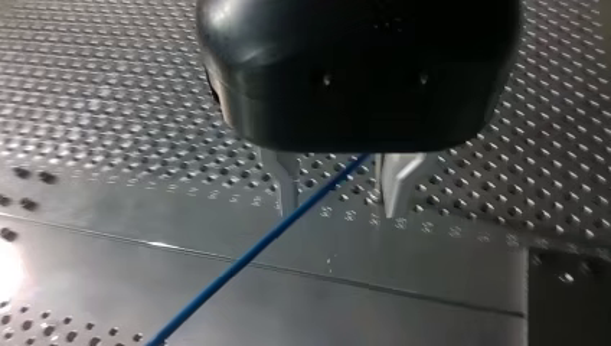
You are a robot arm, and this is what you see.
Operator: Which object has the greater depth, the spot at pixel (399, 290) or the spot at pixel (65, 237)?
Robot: The spot at pixel (65, 237).
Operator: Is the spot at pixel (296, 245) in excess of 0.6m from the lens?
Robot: Nope.
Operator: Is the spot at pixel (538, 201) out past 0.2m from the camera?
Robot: Yep.
